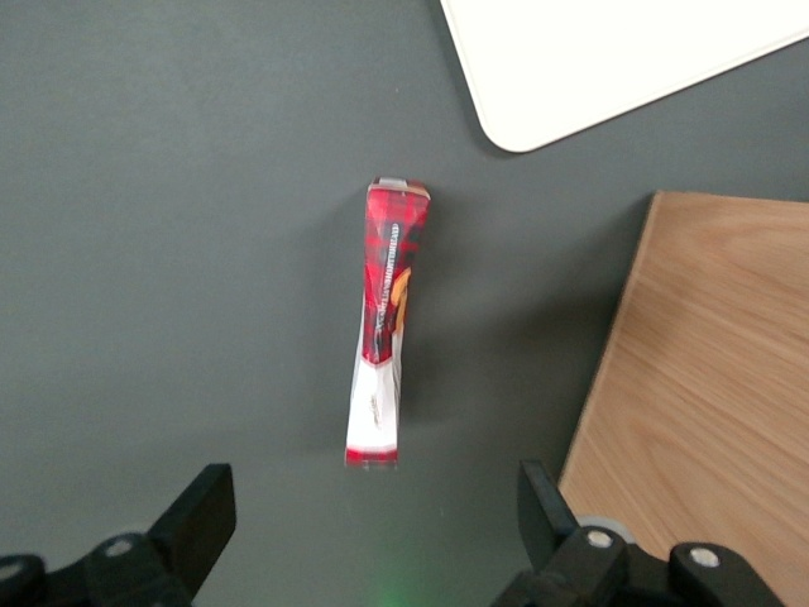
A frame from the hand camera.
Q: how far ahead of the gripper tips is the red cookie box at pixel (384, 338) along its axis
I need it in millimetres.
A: about 179 mm
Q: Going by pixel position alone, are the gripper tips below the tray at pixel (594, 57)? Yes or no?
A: yes
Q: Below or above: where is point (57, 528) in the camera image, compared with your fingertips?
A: below
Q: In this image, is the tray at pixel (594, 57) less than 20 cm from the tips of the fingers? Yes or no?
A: no
